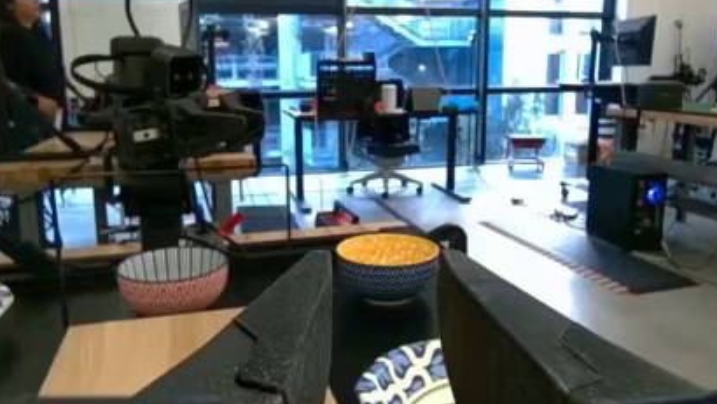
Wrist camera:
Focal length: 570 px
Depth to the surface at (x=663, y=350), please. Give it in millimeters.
About 2221 mm.
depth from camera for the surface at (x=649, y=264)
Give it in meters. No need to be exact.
About 3.10 m.
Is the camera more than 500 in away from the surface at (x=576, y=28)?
Nope.
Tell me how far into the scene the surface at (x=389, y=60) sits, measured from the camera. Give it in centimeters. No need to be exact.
About 468 cm.
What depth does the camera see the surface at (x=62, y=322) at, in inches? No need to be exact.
About 24 in.
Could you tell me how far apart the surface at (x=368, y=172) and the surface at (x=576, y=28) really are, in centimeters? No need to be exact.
About 221 cm.
